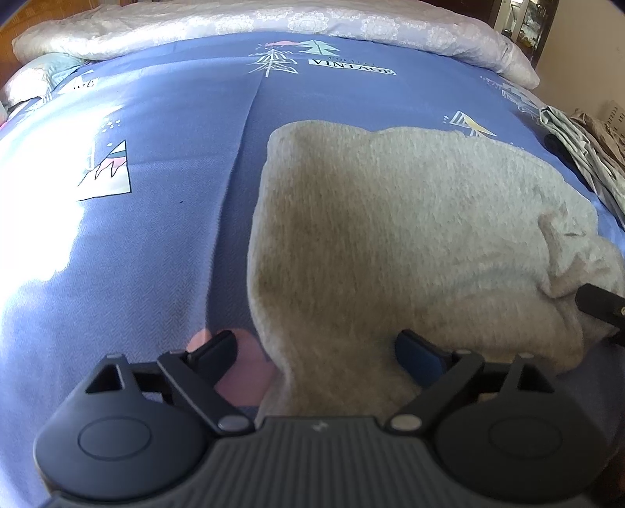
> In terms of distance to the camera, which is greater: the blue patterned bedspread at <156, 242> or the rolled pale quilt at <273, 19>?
rolled pale quilt
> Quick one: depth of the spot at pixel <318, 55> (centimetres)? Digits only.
46.7
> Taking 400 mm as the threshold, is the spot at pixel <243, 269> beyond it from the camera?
no
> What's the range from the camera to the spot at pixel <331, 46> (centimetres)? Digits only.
52.7
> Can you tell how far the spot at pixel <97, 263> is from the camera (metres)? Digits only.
0.163
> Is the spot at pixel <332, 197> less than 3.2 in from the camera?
no
